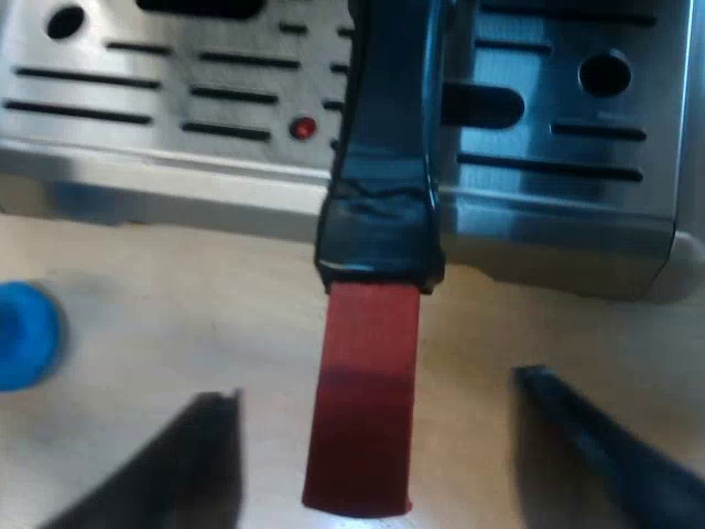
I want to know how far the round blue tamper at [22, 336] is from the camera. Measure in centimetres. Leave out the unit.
29.7
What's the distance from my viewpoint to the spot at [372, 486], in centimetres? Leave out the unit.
13.3
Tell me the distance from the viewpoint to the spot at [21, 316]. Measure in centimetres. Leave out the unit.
29.9
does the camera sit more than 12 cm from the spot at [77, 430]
Yes.
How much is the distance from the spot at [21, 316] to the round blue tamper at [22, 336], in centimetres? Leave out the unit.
0.9
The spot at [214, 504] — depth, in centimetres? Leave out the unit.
10.2
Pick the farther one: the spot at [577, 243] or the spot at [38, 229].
spot at [38, 229]
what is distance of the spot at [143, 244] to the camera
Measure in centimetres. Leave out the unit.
32.1
